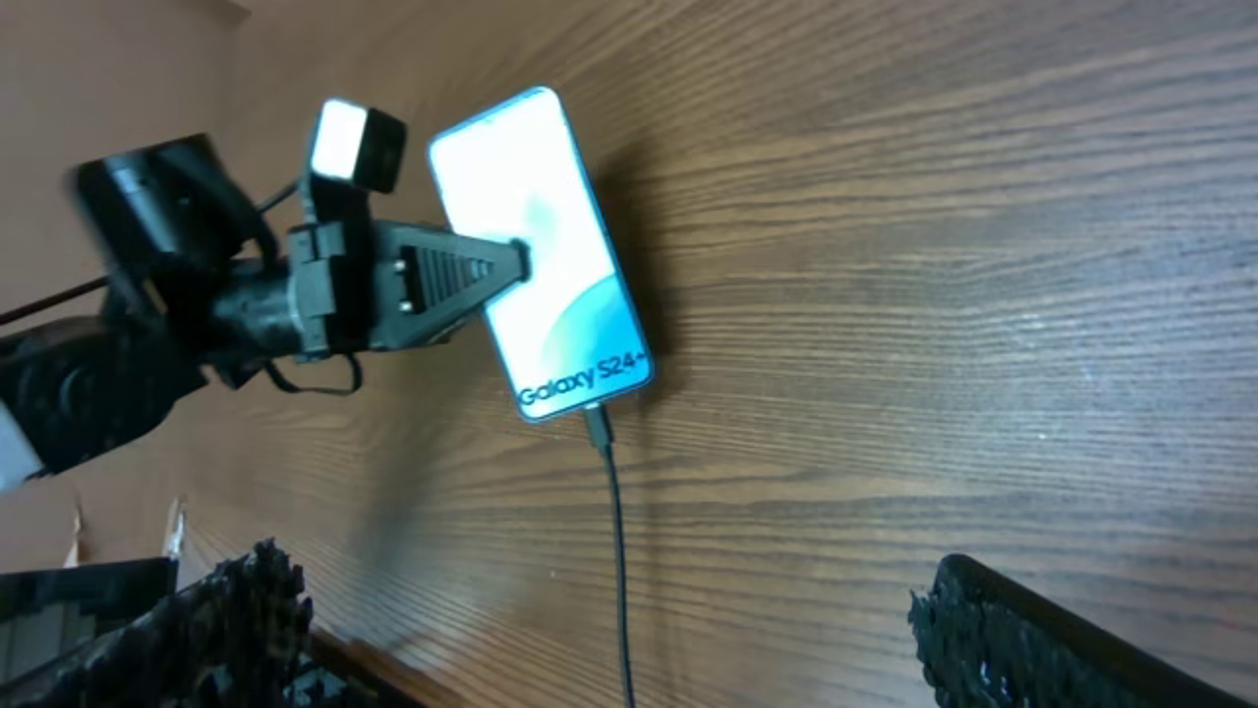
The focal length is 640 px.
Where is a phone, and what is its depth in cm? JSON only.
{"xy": [504, 158], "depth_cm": 32.0}
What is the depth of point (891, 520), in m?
0.267
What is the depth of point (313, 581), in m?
0.597
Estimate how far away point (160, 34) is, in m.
0.869
